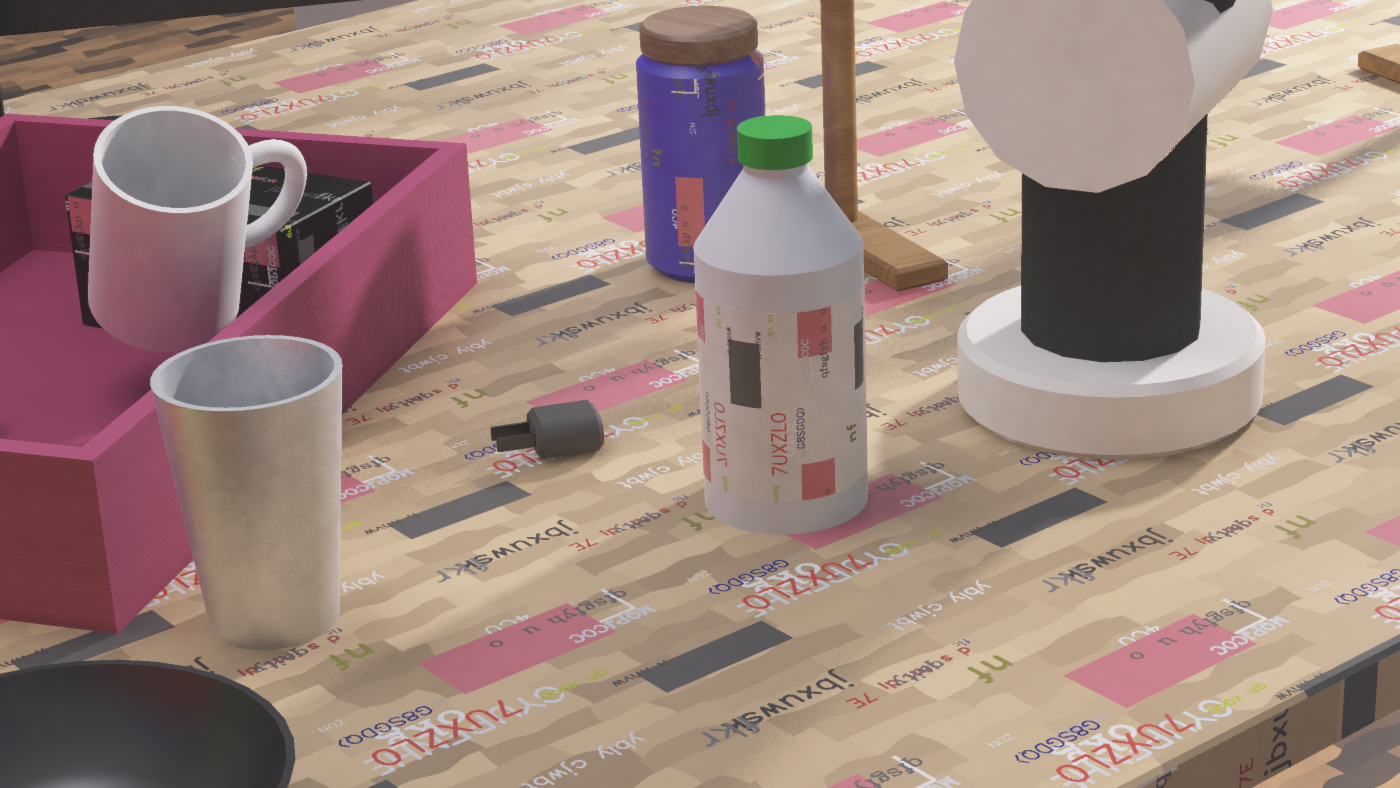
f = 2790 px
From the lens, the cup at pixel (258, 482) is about 104.1 cm away.
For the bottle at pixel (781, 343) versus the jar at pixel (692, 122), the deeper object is the jar.
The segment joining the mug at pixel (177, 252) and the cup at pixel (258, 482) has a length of 21.1 cm.
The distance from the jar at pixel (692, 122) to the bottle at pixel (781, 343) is 28.1 cm.
